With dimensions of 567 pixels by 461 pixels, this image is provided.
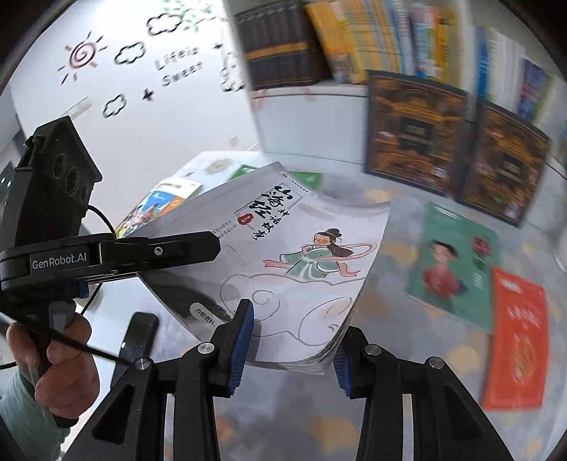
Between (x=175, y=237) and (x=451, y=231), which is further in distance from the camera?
(x=451, y=231)

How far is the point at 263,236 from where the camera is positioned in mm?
181

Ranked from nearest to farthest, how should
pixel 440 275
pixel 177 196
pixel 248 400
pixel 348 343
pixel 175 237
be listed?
1. pixel 348 343
2. pixel 175 237
3. pixel 248 400
4. pixel 440 275
5. pixel 177 196

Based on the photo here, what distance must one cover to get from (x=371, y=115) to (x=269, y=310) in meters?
0.399

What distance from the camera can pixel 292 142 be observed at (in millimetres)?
510

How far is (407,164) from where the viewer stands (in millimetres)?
368

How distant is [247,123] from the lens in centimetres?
193.6

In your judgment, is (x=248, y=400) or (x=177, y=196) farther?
(x=177, y=196)

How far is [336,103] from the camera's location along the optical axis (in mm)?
376

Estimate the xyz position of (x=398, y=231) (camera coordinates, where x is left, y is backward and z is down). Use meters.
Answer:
(-0.185, -0.325, -0.032)

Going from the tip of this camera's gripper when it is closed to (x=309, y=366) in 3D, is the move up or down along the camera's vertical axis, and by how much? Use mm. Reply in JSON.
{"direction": "down", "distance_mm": 24}

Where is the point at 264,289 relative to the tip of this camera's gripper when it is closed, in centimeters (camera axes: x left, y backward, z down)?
(1.6, -1.6, -1.0)

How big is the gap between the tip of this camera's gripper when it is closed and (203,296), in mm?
57

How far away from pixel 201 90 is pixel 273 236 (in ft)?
6.030

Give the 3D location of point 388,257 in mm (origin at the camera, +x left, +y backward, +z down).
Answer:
(-150, -296, 11)

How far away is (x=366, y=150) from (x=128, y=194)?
1448 millimetres

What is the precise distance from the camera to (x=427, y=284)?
0.254 m

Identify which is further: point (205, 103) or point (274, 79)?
point (205, 103)

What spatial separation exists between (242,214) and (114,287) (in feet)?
1.286

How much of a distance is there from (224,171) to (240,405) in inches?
21.38

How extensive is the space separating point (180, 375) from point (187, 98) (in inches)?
72.54

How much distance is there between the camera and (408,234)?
1.038 feet

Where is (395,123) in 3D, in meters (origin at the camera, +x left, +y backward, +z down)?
(-0.206, -0.322, -0.239)

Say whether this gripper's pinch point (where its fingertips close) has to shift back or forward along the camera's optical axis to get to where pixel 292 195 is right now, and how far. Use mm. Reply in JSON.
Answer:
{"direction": "forward", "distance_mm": 99}

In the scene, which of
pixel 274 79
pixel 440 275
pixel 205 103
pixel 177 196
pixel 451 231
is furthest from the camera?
pixel 205 103

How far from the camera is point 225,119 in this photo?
5.480 feet

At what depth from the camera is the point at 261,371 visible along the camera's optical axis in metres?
0.230
